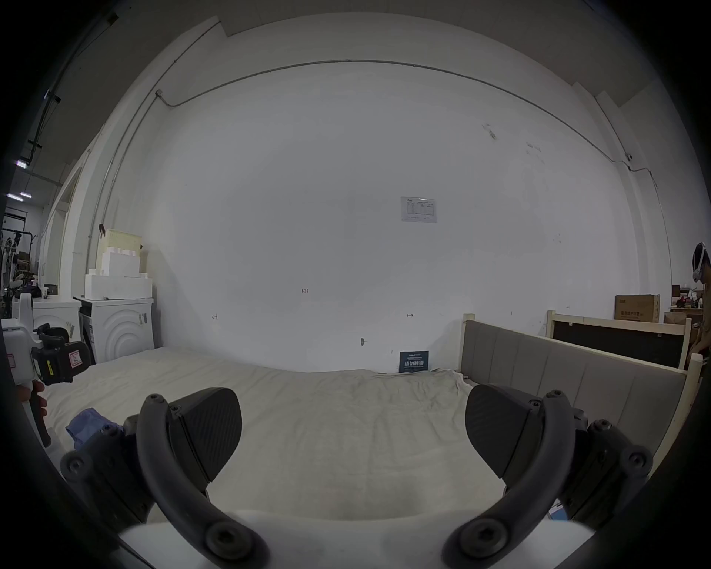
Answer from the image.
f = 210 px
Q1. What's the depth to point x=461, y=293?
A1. 1179 mm

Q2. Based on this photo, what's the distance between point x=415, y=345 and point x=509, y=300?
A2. 723 mm

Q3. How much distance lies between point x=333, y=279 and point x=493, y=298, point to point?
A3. 1027 mm

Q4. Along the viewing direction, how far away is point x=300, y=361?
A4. 1174 mm

